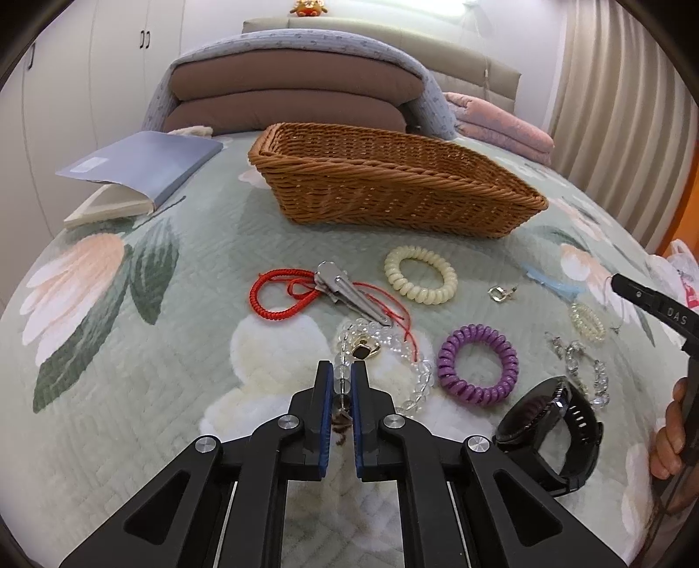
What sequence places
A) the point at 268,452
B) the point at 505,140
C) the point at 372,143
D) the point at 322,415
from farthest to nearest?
1. the point at 505,140
2. the point at 372,143
3. the point at 322,415
4. the point at 268,452

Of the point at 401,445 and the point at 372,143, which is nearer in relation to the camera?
the point at 401,445

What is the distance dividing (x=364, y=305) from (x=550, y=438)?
0.471ft

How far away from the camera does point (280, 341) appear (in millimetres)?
141

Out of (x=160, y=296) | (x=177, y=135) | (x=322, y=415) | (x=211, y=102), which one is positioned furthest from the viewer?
(x=211, y=102)

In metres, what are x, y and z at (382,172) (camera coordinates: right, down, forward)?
(0.025, -0.084, 0.164)

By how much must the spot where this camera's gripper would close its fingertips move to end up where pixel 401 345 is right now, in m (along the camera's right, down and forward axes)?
(0.032, -0.009, 0.017)

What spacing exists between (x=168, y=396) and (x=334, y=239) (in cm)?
16.2

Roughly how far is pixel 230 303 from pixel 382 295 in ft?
0.316

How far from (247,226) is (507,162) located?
3.005ft

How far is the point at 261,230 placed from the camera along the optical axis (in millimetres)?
214

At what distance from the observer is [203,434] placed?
9.9 cm

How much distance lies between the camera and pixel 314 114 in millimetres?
520

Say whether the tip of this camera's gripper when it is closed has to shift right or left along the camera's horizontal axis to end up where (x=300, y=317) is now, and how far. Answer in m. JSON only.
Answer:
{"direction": "left", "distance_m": 0.025}

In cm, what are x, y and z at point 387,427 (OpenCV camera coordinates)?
(1.3, 4.0, 7.7)

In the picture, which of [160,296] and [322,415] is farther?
[160,296]

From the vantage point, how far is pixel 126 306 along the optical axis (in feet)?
0.462

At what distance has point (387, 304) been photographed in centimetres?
16.9

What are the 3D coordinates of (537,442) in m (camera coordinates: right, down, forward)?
(0.082, 0.061, 0.081)

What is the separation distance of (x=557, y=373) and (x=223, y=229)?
285 mm

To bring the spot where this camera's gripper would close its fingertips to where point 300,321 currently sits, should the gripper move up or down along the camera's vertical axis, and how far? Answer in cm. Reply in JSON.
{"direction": "up", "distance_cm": 2.2}

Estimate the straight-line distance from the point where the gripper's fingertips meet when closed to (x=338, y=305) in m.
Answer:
0.047

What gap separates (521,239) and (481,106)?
1143 mm

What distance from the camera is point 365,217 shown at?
221mm

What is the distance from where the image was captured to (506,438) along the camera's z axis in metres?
0.097

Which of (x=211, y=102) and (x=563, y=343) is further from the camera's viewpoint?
(x=211, y=102)

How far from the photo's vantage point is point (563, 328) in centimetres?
17.0
